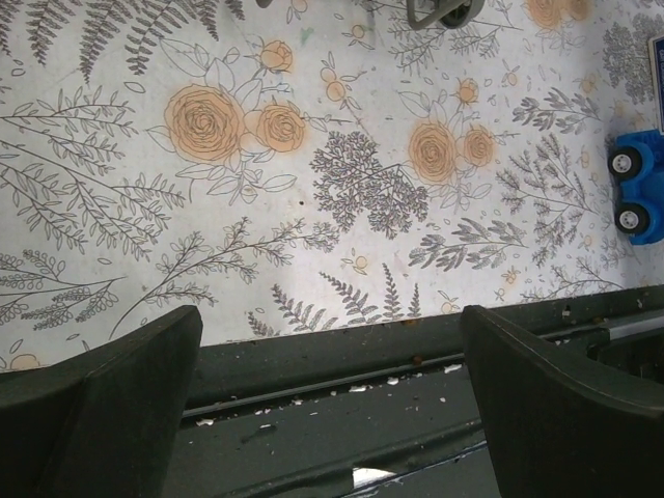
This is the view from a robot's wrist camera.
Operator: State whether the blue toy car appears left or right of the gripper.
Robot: right
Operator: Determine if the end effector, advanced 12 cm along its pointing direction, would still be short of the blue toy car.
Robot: Yep.
